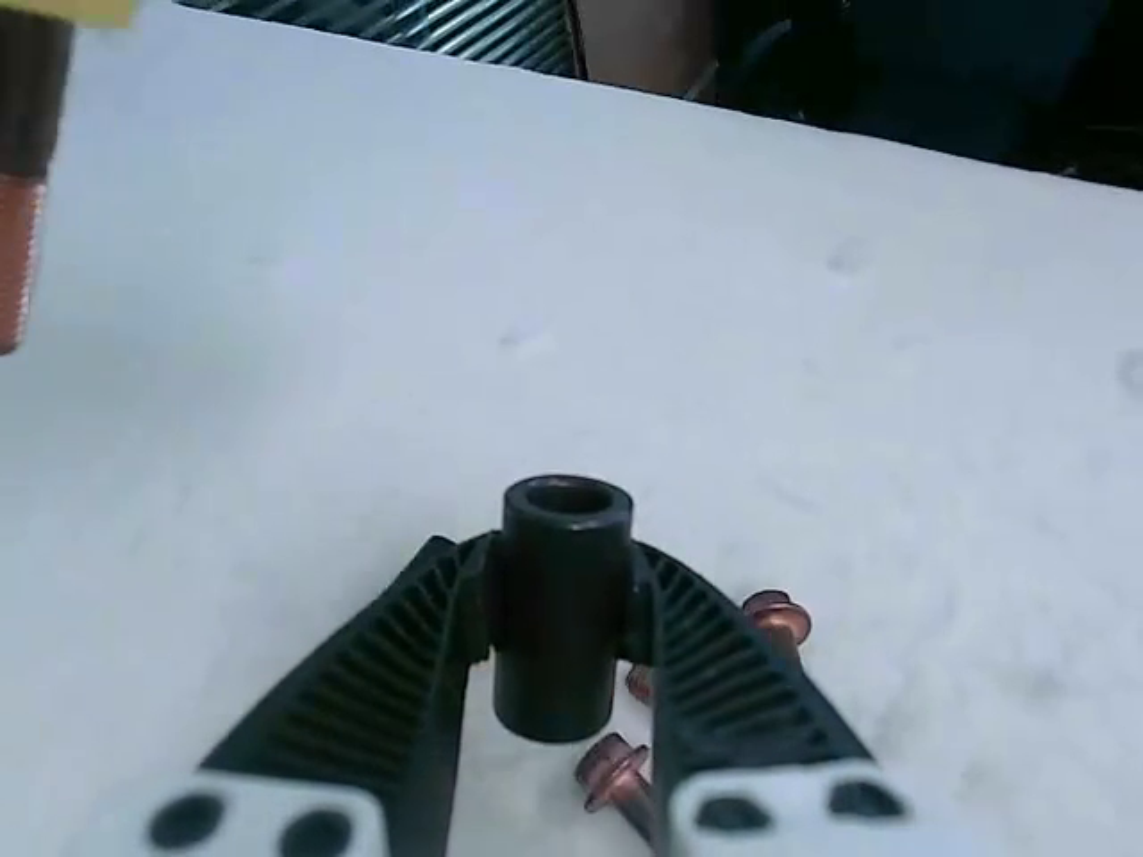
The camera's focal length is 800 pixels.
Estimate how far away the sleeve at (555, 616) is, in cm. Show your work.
Actual size ≈ 4.1 cm
Endpoints: (530, 738), (584, 477)
Size in the image = √((584 - 530)² + (738 - 477)²) = 267 px
Distance = focal length · actual size / size in the image = 800 · 4.1 / 267 = 12.3 cm
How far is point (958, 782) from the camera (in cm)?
20.4
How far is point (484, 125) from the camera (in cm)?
44.3
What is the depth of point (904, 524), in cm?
25.7
